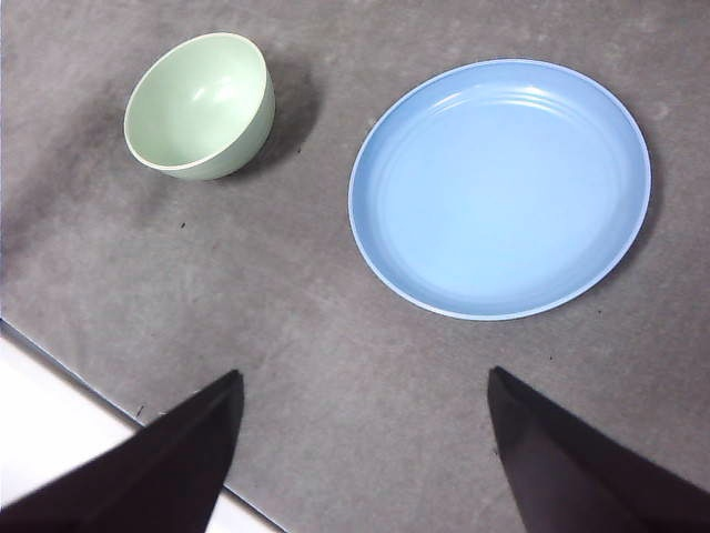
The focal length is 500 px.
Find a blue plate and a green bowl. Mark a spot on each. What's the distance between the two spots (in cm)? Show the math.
Blue plate: at (501, 180), depth ≈ 36.5 cm
Green bowl: at (198, 119), depth ≈ 47.6 cm
Difference across the image ≈ 26.9 cm
Depth difference = 47.6 − 36.5 = 11.1 cm
Total distance = √(difference across the image² + depth difference²) = √(26.9² + 11.1²) = 29.1 cm
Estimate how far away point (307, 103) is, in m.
0.46
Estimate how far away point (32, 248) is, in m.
0.49
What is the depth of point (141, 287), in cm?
43.4
